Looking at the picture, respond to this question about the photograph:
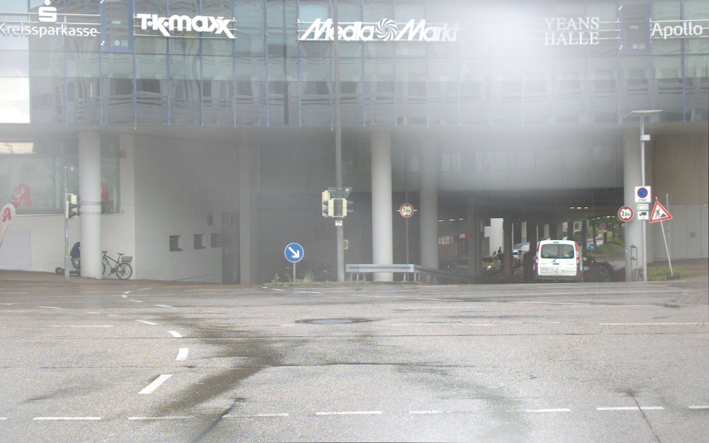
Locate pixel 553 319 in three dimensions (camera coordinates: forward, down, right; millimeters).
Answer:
(19569, 1570, 3111)

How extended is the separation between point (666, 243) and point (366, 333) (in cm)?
4020

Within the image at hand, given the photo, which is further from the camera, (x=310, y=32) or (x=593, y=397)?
(x=310, y=32)

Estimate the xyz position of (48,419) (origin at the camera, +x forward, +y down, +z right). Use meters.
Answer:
(9.62, 1.53, -2.31)

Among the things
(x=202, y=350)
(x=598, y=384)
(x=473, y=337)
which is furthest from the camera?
(x=473, y=337)

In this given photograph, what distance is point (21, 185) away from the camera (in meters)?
48.4

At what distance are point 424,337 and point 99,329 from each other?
5.43 meters

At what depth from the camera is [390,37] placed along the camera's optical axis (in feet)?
153

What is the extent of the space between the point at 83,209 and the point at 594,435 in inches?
1476

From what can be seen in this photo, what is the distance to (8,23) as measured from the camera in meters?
43.1

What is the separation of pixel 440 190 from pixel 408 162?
2.30m

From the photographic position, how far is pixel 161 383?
11.8m

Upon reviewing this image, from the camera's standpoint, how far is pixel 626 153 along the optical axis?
5567cm

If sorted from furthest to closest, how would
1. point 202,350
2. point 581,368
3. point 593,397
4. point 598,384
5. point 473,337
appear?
point 473,337
point 202,350
point 581,368
point 598,384
point 593,397

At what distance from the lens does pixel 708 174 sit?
54.6m

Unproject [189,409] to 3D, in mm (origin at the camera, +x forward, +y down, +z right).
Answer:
(10094, 1527, -1298)

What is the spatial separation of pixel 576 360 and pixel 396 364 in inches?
74.4

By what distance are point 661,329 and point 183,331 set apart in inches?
266

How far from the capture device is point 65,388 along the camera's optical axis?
11.6m

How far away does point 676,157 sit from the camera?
180 feet

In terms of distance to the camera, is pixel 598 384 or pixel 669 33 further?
pixel 669 33

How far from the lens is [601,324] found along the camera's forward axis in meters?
18.2

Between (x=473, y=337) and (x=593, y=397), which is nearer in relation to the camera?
(x=593, y=397)
